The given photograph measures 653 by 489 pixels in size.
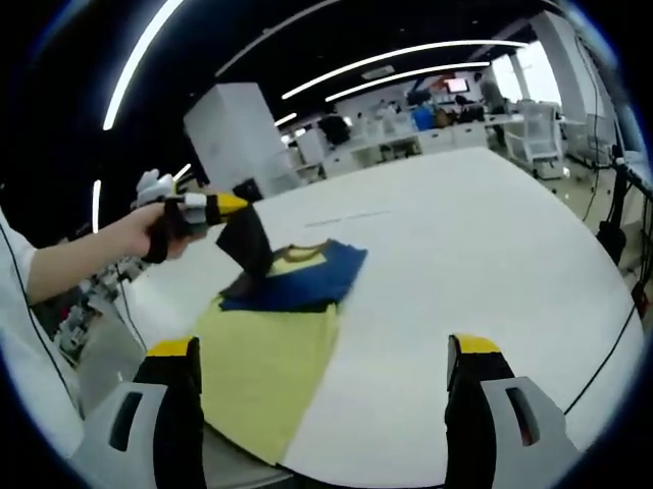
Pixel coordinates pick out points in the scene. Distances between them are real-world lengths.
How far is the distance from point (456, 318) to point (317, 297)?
21.1 centimetres

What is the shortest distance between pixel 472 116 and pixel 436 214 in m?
2.326

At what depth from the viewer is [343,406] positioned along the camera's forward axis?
0.180m

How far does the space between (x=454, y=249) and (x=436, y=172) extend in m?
0.481

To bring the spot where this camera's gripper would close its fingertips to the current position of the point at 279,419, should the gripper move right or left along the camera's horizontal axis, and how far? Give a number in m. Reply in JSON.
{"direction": "left", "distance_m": 0.060}

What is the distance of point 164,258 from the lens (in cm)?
26.2

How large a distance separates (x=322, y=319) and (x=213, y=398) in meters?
0.212

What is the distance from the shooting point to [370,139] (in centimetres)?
221.3

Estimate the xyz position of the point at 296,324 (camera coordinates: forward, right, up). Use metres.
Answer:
(0.318, -0.040, -0.123)

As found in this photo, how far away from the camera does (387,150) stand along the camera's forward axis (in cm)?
449.9

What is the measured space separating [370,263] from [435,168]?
22.54 inches

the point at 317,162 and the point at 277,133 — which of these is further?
the point at 277,133

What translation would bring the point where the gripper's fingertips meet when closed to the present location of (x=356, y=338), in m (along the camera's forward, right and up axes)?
(0.129, 0.032, -0.065)

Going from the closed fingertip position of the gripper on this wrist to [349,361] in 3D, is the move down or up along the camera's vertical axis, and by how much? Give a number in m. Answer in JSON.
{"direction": "down", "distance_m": 0.083}

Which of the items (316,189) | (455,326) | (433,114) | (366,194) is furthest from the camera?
(433,114)

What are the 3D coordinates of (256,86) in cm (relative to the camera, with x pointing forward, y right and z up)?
(299.3, -118.5, 286.9)

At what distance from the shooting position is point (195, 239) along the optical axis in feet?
0.983

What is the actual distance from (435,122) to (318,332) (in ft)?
8.113

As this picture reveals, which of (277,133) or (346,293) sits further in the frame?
(277,133)

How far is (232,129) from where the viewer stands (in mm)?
2645

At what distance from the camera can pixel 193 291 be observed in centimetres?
59.0

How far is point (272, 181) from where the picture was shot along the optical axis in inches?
124.75

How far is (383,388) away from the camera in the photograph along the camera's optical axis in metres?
0.183

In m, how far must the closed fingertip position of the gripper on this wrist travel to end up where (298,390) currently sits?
0.150

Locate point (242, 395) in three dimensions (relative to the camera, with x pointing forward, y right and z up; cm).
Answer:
(22.5, -10.8, -20.3)

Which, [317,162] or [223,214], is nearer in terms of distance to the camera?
[223,214]

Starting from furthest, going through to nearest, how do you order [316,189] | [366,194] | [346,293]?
[316,189] → [366,194] → [346,293]
